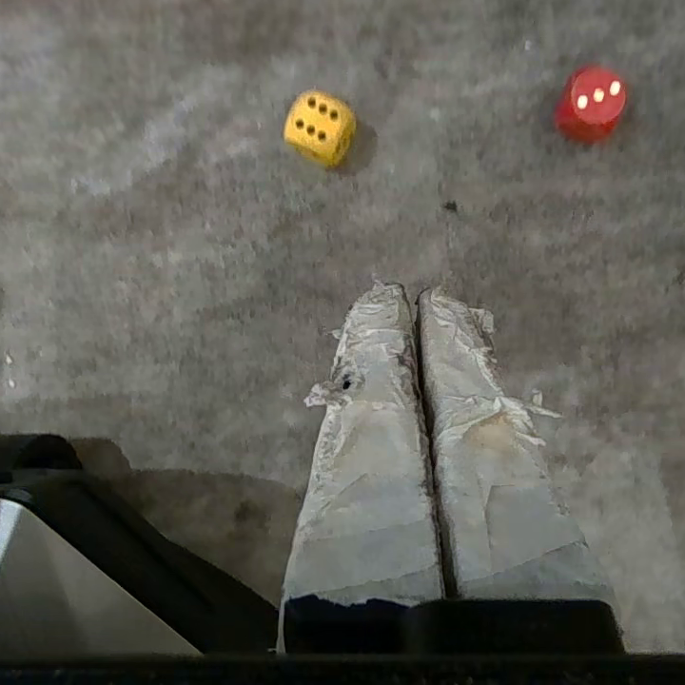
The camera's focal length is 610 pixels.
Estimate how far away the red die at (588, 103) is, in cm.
52.9
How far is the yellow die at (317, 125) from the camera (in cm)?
52.2
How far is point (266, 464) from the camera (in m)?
0.583
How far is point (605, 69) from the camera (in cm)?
51.2
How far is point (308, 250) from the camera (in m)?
0.580
